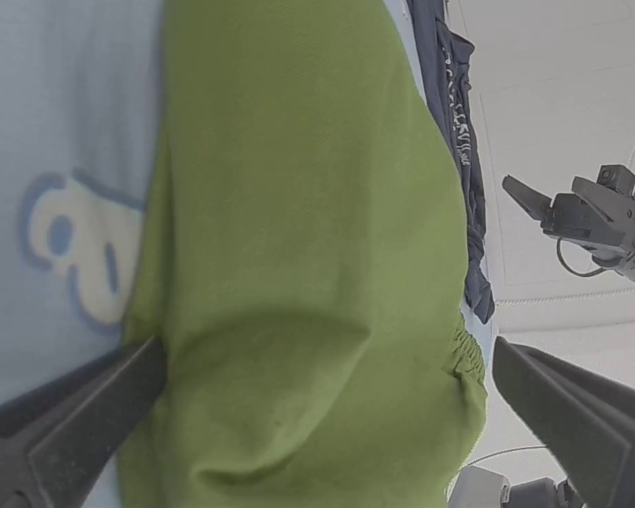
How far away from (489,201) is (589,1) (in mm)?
623

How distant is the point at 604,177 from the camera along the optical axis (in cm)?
28.8

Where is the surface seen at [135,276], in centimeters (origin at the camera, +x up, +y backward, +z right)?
(-0.7, -8.7, -4.6)

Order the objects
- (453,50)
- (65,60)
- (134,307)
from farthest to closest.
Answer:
1. (453,50)
2. (134,307)
3. (65,60)

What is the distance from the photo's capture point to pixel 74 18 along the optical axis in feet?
0.212

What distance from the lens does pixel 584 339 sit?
0.705m

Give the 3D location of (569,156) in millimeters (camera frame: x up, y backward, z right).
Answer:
(207, -715, 601)

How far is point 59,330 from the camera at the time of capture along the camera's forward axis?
6.9cm

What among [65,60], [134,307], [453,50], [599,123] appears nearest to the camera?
[65,60]

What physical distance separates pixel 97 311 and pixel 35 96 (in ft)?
0.164

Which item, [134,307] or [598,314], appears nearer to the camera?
[134,307]

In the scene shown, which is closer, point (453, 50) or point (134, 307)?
point (134, 307)

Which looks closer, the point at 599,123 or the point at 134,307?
the point at 134,307

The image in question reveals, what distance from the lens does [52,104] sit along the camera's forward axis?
6.4 cm

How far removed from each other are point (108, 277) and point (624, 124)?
99.6 cm

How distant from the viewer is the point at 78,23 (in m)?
0.066

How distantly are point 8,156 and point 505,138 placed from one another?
3.092 feet

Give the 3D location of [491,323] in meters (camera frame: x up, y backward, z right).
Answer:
(-0.168, -0.760, 0.384)

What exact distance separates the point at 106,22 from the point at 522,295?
90.8cm

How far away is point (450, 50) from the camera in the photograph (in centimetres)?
55.0

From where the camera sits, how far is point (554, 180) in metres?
0.736

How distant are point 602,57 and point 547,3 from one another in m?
0.218

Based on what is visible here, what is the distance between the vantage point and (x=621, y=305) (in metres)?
0.673
